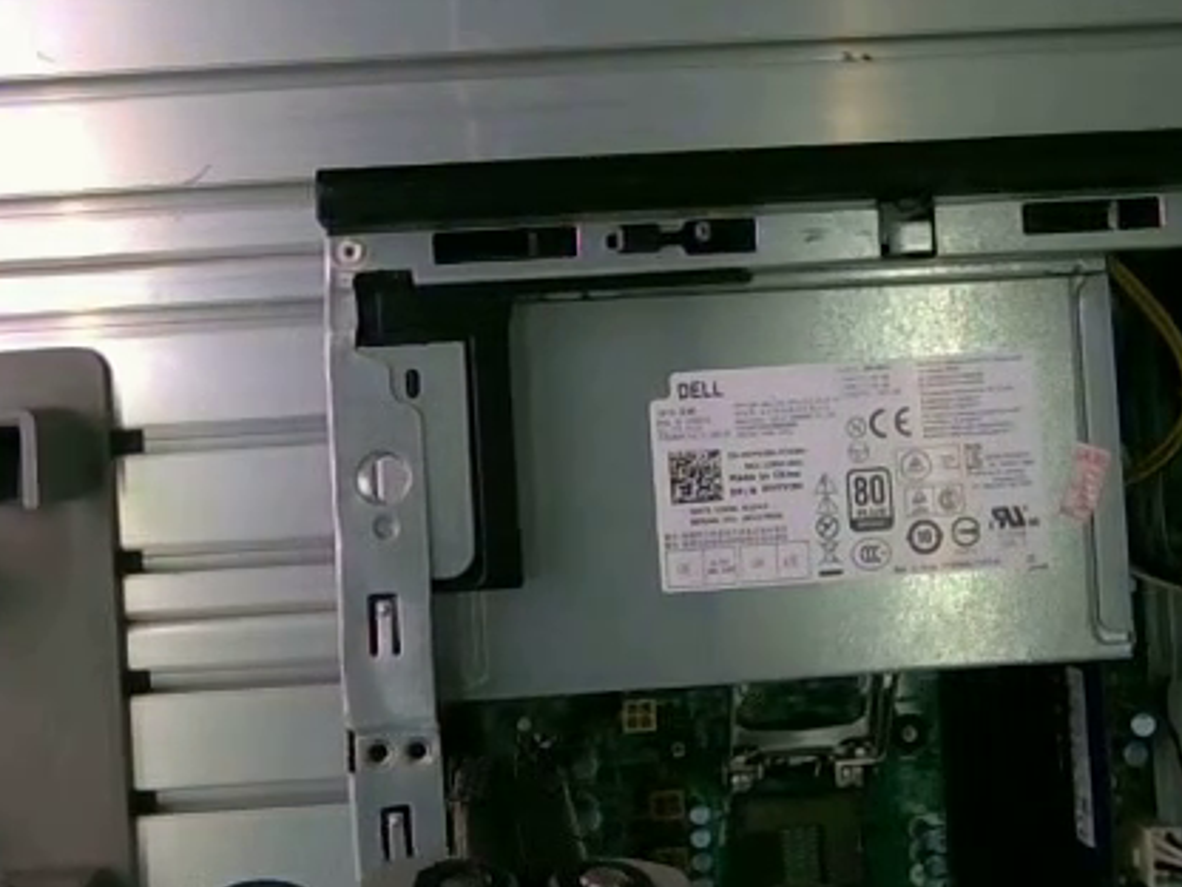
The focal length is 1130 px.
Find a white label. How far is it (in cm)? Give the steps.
Location: (896, 467)
Edges: (657, 483), (1040, 459)
Apparent size = sqrt((1040 - 657)^2 + (483 - 459)^2) = 384 px
Physical size ≈ 7.6 cm
Distance = focal length * physical size / apparent size = 1130 * 7.6 / 384 = 22.4 cm
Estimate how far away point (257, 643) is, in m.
0.373
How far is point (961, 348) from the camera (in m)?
0.220
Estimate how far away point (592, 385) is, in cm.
21.8
